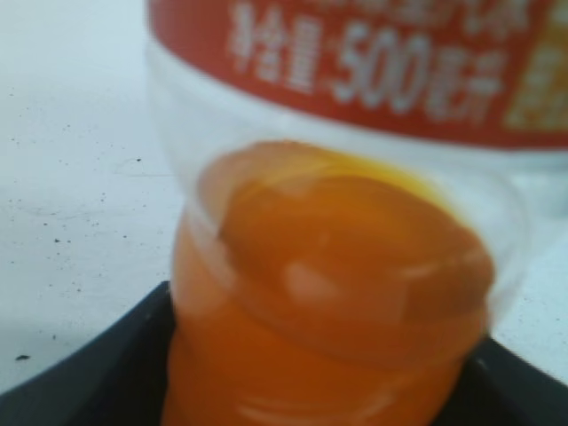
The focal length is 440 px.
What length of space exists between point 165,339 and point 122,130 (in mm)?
183

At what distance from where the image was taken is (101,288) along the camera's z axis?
15.8 cm

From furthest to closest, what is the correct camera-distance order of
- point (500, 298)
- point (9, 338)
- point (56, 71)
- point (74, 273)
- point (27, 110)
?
point (56, 71)
point (27, 110)
point (500, 298)
point (74, 273)
point (9, 338)

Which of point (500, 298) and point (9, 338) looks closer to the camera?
point (9, 338)

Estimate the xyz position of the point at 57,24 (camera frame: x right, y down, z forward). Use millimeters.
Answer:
(-197, -151, 383)

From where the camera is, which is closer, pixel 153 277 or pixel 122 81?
pixel 153 277

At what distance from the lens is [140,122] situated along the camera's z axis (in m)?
0.26

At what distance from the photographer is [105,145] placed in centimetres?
23.6

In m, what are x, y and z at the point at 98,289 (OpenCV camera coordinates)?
(-0.067, 0.033, 0.158)

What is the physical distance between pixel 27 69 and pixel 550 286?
338 mm

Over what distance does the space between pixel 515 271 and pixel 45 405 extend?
0.20 metres

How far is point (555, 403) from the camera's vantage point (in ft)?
0.22

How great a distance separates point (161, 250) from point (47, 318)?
0.05 m

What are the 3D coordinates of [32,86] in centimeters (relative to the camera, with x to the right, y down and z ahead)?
(-16.1, -7.2, 28.1)

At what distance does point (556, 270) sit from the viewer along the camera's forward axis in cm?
20.9

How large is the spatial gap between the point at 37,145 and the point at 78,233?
0.251 feet

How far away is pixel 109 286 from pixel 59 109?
0.489 ft

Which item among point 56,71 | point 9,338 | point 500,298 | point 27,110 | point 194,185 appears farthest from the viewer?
point 56,71

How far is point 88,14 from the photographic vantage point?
41.8 centimetres

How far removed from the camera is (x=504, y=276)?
19.8cm

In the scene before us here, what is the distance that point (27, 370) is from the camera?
5.15 inches

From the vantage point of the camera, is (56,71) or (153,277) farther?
(56,71)

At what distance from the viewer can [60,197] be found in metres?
0.20
